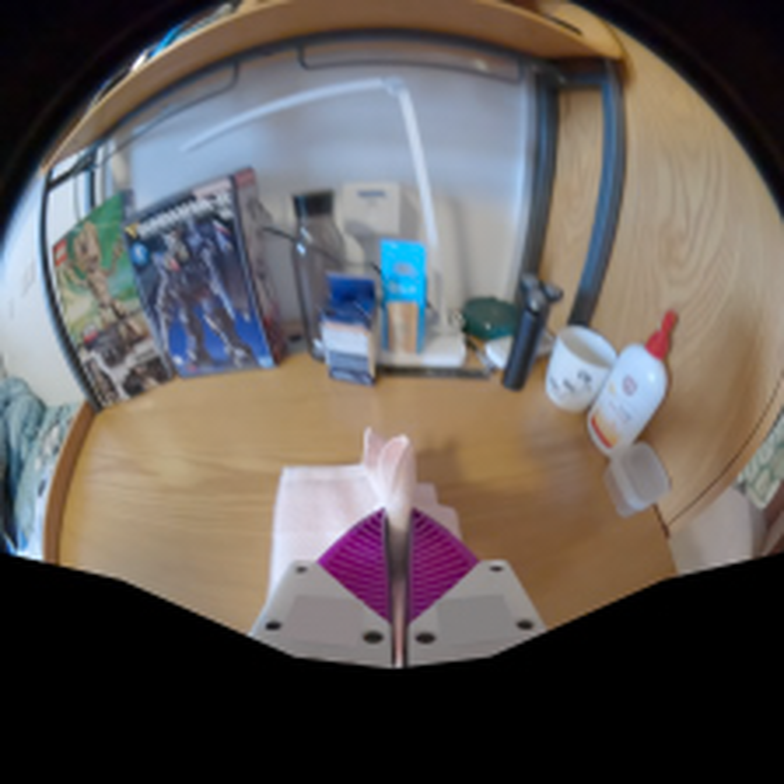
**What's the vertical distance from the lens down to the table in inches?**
about 11.6 inches

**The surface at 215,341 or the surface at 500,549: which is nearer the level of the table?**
the surface at 500,549

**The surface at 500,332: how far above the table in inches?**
about 1.1 inches

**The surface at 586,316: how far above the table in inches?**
about 4.1 inches

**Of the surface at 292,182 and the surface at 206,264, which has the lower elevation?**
the surface at 206,264

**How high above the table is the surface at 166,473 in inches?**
about 0.0 inches

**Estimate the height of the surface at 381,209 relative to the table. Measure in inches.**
about 8.2 inches

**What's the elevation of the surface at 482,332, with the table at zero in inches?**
about 0.9 inches

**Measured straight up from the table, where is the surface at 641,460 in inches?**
about 1.6 inches

